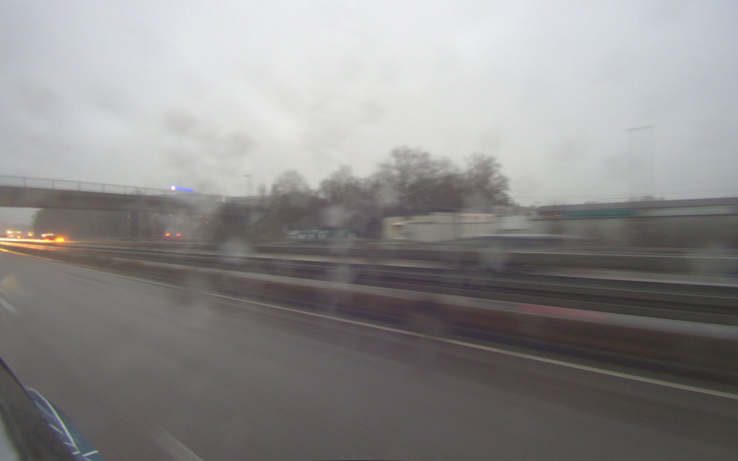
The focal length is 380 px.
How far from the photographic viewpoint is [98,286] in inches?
437

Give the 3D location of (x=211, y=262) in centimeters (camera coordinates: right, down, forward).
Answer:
(-465, 99, 1176)

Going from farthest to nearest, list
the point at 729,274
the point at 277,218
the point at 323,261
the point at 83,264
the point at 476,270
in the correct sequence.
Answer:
the point at 277,218 → the point at 83,264 → the point at 323,261 → the point at 476,270 → the point at 729,274

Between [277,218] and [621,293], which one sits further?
[277,218]

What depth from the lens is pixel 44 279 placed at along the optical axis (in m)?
13.7

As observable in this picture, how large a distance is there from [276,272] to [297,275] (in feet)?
2.60

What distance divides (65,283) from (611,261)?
572 inches

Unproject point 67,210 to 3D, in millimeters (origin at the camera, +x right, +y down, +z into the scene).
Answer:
(-39911, -2499, 51793)

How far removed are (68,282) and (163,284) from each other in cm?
369

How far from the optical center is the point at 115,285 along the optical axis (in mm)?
11432

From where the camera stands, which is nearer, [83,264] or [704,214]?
[83,264]

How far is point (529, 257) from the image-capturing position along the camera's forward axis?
5700mm

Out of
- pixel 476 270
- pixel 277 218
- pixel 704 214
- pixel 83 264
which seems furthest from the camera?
pixel 277 218

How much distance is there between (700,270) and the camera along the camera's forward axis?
14.8 ft

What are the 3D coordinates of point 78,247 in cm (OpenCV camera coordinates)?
(-1768, 113, 2380)

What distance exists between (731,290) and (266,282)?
32.0ft

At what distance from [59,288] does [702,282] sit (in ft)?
47.0

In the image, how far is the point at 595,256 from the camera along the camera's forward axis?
5.17 m

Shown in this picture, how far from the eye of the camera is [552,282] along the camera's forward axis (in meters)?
5.37

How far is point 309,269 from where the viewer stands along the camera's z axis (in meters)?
8.66

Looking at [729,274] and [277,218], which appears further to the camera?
[277,218]

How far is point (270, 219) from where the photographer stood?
64521mm

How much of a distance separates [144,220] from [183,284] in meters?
48.4
